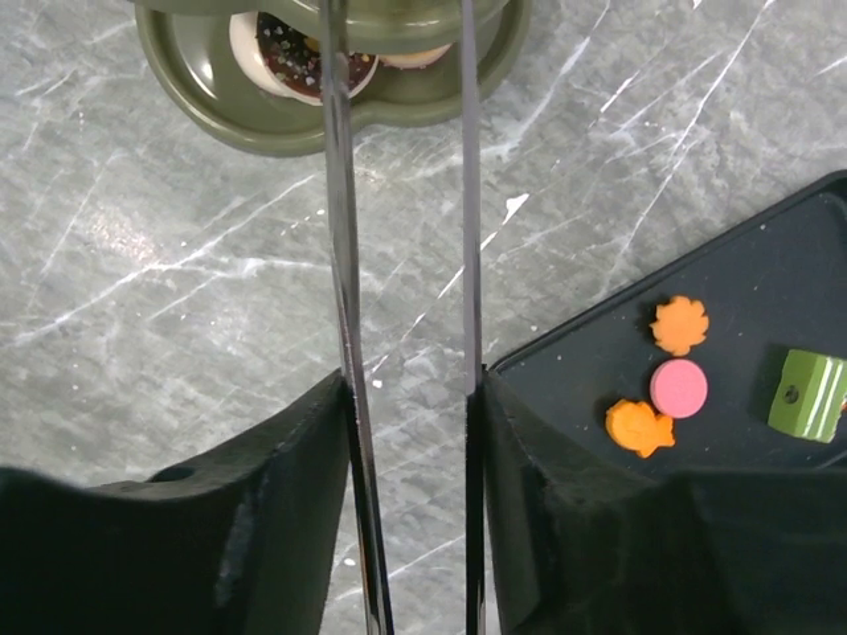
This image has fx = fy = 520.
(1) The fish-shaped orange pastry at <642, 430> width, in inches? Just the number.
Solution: 1.4
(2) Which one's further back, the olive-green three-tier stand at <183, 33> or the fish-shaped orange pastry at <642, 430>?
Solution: fish-shaped orange pastry
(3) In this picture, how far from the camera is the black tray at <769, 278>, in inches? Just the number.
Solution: 15.7
